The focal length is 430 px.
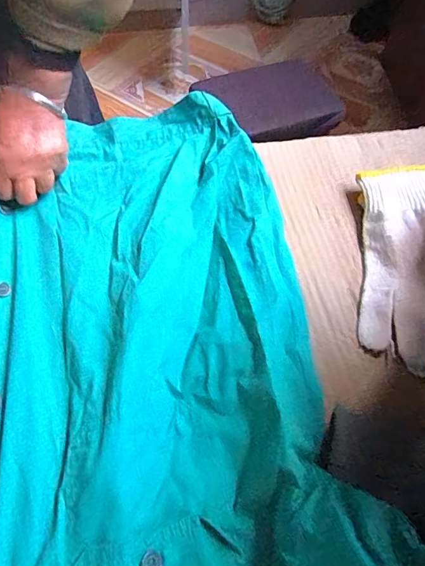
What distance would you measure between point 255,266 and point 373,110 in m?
1.22

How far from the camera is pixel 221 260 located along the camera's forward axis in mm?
401

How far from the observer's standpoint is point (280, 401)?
1.019 feet

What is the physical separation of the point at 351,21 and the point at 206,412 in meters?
1.55

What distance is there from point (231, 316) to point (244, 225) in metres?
0.10

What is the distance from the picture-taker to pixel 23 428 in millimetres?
322

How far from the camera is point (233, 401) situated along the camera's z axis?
32.9 centimetres

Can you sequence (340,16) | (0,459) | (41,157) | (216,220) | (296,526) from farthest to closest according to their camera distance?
(340,16), (216,220), (41,157), (0,459), (296,526)

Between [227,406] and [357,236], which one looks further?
[357,236]

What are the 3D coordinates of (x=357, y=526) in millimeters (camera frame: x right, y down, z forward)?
(79, 133, 252)

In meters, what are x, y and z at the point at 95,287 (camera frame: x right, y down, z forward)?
(-0.105, 0.004, 0.377)

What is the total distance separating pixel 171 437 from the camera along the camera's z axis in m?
0.33

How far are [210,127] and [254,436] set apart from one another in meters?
0.32

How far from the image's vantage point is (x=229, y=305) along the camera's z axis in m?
0.37

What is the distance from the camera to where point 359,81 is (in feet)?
4.64

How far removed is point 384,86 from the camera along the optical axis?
1346mm

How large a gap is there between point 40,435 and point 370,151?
0.45 metres

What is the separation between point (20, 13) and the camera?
1.058 feet

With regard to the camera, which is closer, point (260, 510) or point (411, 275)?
point (260, 510)

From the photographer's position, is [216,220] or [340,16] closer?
[216,220]

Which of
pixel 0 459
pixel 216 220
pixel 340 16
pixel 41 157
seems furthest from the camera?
pixel 340 16

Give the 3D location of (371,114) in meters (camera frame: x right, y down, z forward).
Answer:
(0.505, -0.540, 1.375)

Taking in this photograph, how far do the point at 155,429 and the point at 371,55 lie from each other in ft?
4.79
